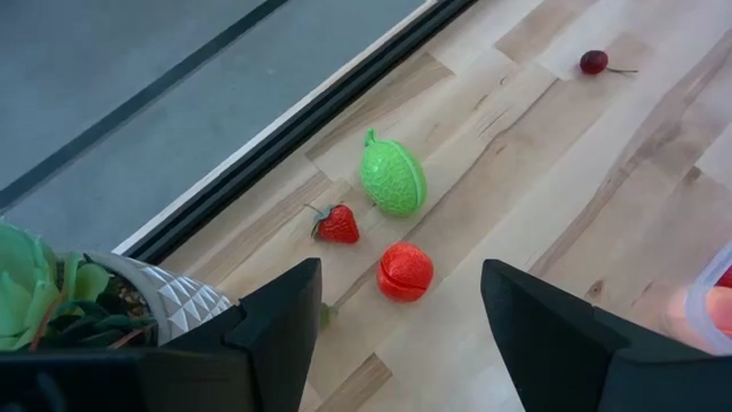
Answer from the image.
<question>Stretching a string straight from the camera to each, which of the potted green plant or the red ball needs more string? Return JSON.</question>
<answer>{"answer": "the red ball"}</answer>
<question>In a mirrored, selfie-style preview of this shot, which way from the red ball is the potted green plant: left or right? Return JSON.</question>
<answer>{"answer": "right"}</answer>
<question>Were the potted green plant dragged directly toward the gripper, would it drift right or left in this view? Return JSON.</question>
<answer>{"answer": "right"}</answer>
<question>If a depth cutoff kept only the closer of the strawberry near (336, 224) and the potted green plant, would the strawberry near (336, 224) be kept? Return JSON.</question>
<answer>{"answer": "no"}</answer>
